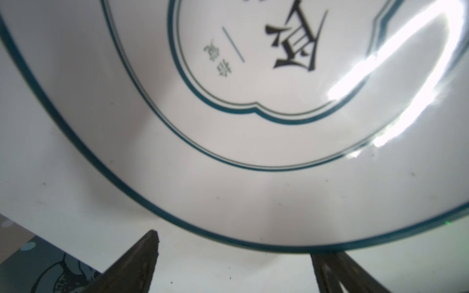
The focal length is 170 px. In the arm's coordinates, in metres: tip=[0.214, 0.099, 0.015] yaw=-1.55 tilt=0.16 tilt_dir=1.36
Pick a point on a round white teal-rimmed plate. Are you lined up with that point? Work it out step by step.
Round white teal-rimmed plate: at (276, 120)
Going straight down, the gripper lands at: (234, 225)
Error right in the picture ≈ 0.019 m
Error up in the picture ≈ 0.063 m
Picture right, in the arm's axes = (cos(yaw), sin(yaw)) = (cos(-1.55), sin(-1.55)) = (0.021, -1.000)
Picture up, in the arm's axes = (-sin(yaw), cos(yaw)) = (1.000, 0.021)
Move = error right × picture right + error up × picture up = 0.019 × (0.021, -1.000) + 0.063 × (1.000, 0.021) = (0.063, -0.018) m
Goal = tip + move = (0.214, 0.099) + (0.063, -0.018) = (0.277, 0.081) m
Distance to move = √(0.063² + (-0.018)²) = 0.066 m
Lined up (within 0.02 m)? 0.066 ≥ 0.02, so no
